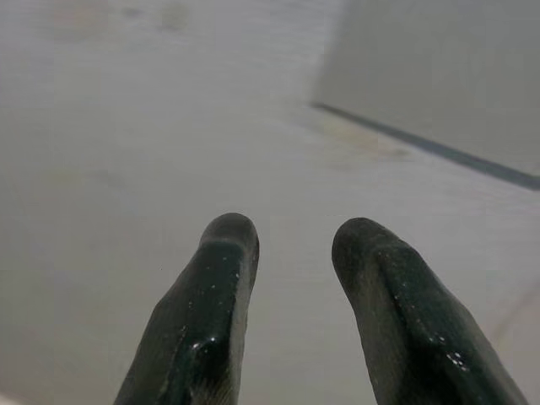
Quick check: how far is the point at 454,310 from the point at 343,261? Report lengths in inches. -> 1.5
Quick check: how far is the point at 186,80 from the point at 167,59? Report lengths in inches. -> 1.1
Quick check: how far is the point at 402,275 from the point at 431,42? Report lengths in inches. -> 10.7
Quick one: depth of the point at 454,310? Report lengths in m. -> 0.061
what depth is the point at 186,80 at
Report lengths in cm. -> 34.4
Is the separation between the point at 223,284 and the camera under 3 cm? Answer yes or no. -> no
